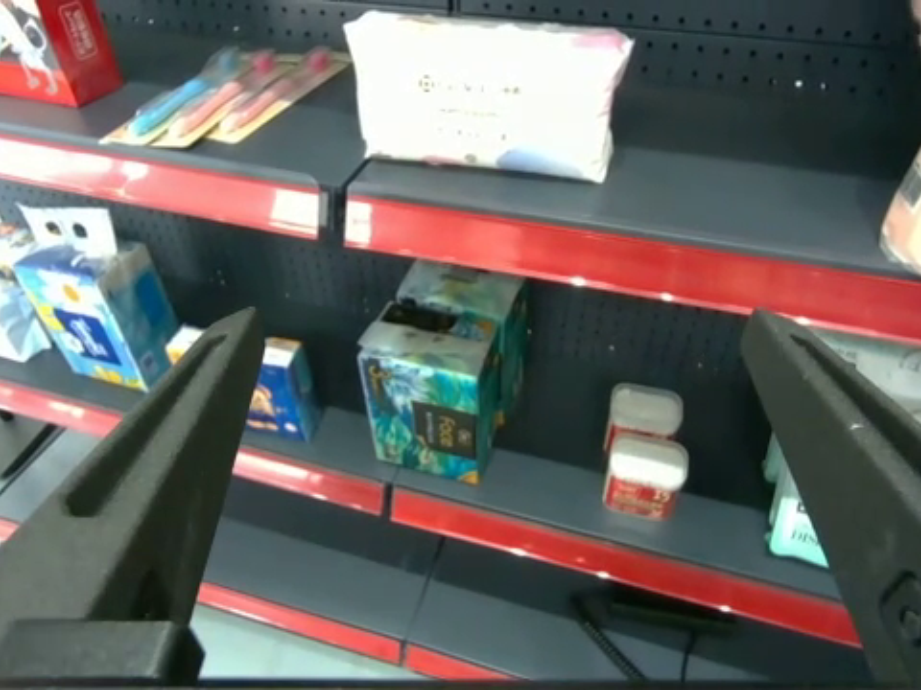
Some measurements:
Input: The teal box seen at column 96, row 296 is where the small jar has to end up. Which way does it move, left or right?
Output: left
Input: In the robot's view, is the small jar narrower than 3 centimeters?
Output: nope
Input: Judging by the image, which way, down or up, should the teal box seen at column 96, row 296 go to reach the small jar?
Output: down
